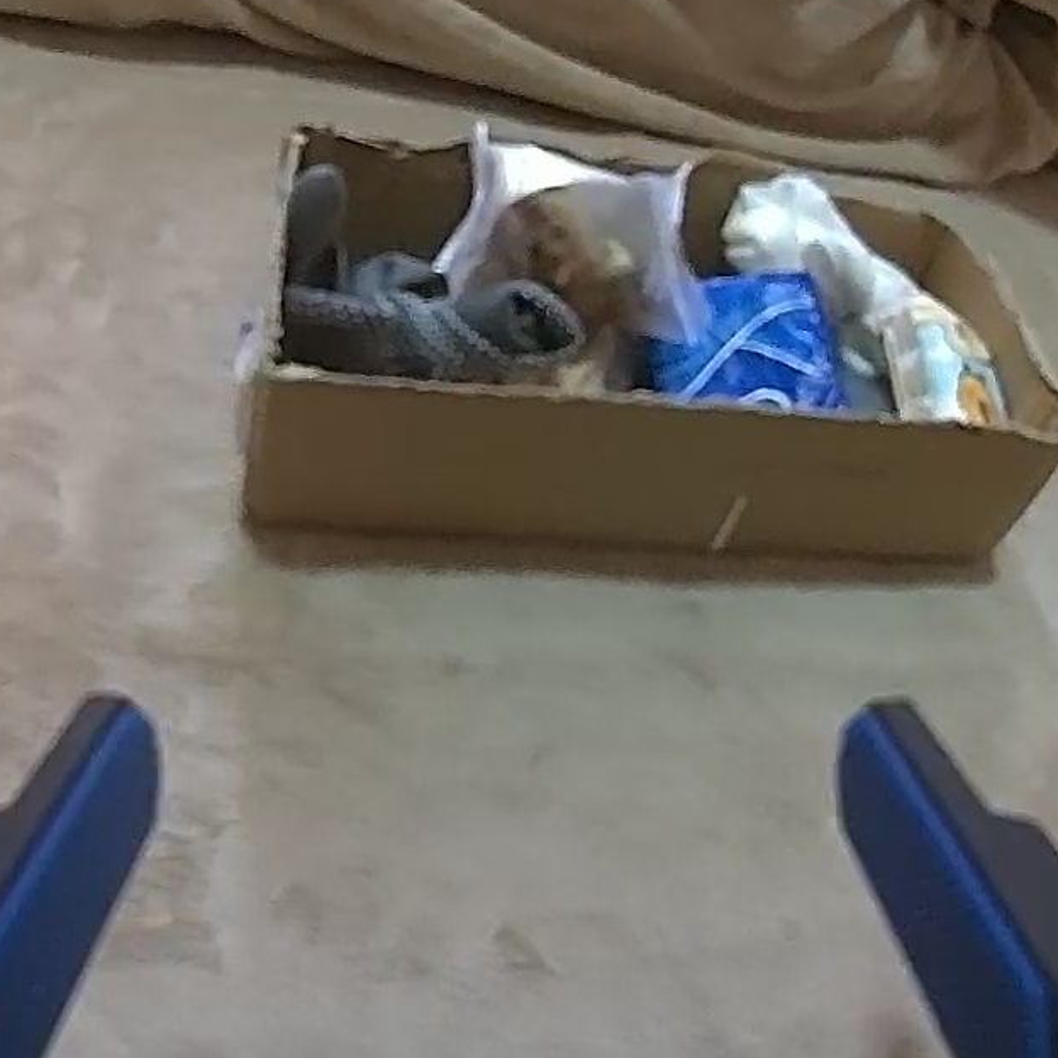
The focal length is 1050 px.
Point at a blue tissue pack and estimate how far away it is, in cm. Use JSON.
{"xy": [765, 350], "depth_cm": 32.3}
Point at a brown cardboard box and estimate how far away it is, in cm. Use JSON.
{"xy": [378, 456], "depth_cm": 28.1}
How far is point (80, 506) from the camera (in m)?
0.298
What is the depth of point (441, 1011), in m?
0.227
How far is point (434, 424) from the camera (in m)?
0.271
